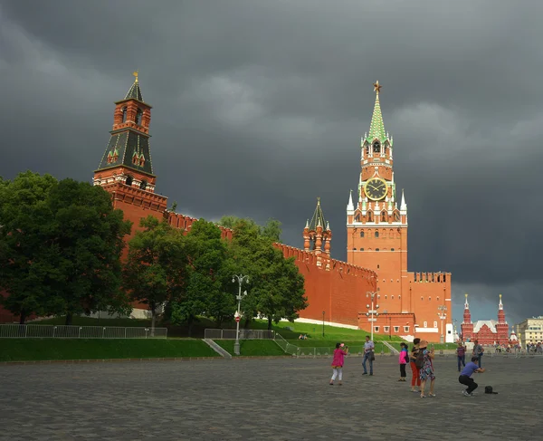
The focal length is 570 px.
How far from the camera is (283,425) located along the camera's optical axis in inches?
381

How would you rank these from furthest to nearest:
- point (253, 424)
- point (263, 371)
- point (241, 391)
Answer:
point (263, 371)
point (241, 391)
point (253, 424)

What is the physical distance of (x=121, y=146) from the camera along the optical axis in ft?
183

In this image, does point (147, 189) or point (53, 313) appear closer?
point (53, 313)

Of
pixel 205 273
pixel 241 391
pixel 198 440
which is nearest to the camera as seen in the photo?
pixel 198 440

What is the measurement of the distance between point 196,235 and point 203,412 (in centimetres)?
3763

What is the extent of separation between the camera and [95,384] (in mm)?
16016

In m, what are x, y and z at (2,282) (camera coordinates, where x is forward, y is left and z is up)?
(33.16, 15.78, -3.66)

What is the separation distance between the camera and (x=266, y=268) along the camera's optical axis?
52156 mm

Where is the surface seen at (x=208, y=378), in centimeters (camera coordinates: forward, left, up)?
(1977, 220, -550)

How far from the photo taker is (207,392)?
580 inches

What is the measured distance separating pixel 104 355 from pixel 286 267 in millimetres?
26233

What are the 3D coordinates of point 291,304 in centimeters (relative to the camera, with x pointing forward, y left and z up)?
(5419, -195, -806)

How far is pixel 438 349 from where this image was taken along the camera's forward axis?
6812 cm

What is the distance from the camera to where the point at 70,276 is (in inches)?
1389

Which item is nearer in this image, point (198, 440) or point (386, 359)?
point (198, 440)

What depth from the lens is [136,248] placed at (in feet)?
141

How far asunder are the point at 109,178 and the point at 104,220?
728 inches

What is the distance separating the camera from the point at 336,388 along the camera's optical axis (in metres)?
17.2

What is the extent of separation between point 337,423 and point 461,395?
707cm

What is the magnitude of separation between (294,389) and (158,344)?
20186 millimetres

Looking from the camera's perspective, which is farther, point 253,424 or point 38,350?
point 38,350

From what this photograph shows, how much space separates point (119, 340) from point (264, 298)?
17966 mm
